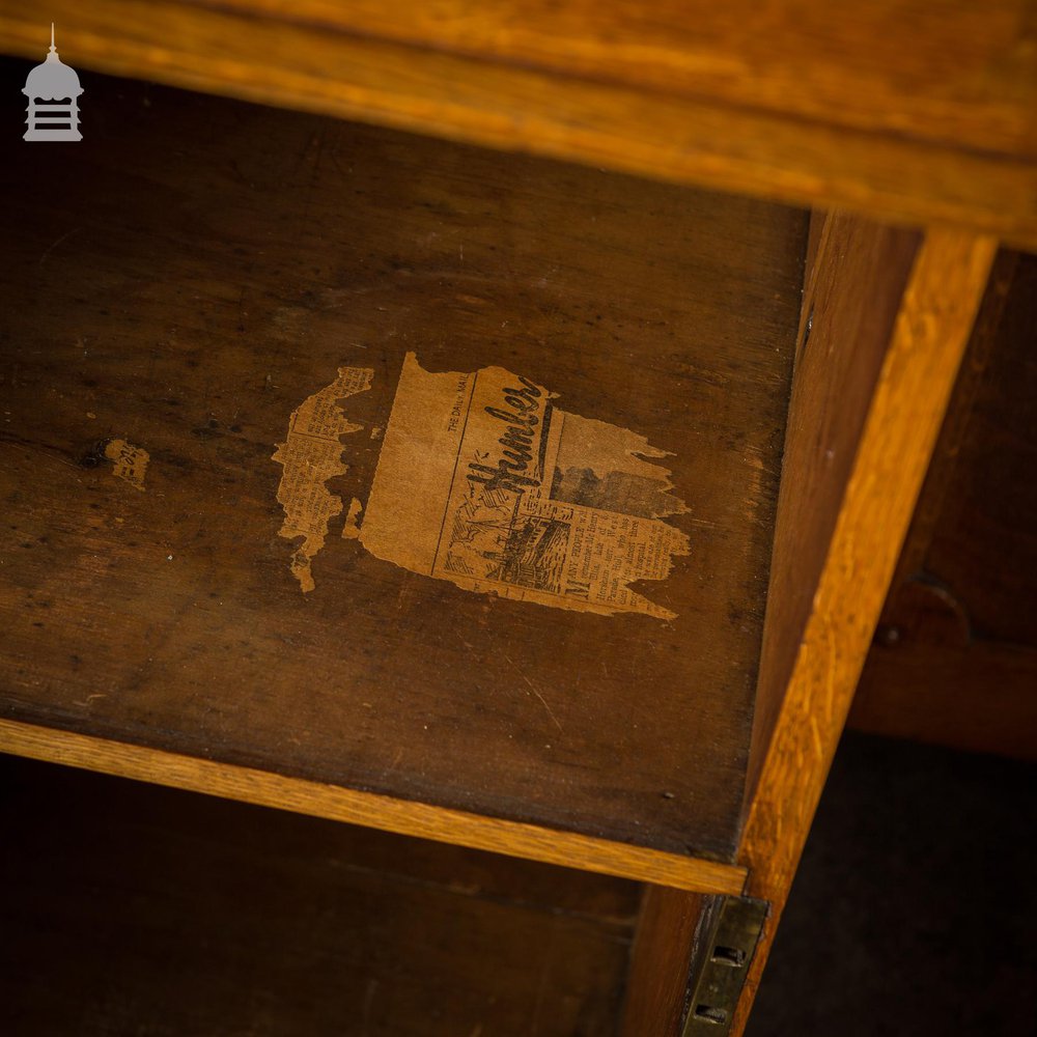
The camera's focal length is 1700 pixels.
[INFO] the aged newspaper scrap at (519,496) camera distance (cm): 66.2
